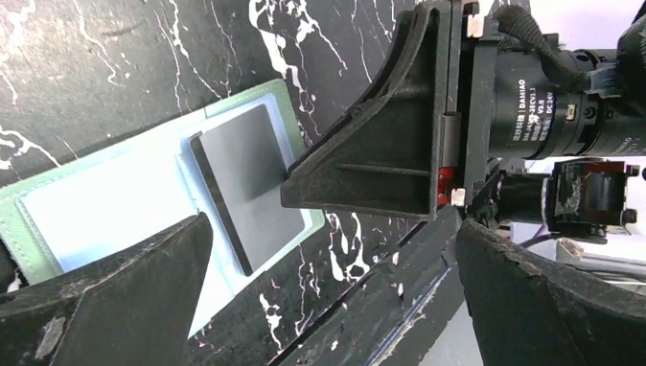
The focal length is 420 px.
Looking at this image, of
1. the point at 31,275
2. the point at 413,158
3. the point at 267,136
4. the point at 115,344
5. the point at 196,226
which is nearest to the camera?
the point at 115,344

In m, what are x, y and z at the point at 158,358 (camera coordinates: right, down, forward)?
(-0.043, 0.046, 0.110)

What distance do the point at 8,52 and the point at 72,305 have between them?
0.14 meters

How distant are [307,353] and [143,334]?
20.9 centimetres

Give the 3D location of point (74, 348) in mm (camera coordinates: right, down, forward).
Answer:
(-45, 30, 76)

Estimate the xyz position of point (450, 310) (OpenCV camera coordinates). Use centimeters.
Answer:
(13.8, 13.7, 44.2)

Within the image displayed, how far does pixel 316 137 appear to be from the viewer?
0.945 feet

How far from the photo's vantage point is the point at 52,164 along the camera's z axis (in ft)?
0.57

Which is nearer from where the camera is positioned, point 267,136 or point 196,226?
point 196,226

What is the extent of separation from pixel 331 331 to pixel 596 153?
210 millimetres

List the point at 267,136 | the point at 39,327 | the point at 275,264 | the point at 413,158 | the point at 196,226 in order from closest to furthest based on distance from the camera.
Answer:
the point at 39,327 → the point at 196,226 → the point at 413,158 → the point at 267,136 → the point at 275,264

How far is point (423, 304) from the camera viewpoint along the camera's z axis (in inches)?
15.65

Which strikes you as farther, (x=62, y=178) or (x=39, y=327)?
(x=62, y=178)

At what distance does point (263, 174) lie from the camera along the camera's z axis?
0.789ft

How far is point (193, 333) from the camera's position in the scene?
0.22m

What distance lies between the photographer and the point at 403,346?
0.38 meters

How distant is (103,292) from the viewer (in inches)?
3.32

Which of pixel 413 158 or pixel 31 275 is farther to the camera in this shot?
pixel 413 158

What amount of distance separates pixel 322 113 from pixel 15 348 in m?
0.24

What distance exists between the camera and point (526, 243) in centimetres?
56.6

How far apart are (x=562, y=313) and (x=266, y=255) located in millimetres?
187

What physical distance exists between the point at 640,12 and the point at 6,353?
0.26 metres

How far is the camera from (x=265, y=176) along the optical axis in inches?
9.54
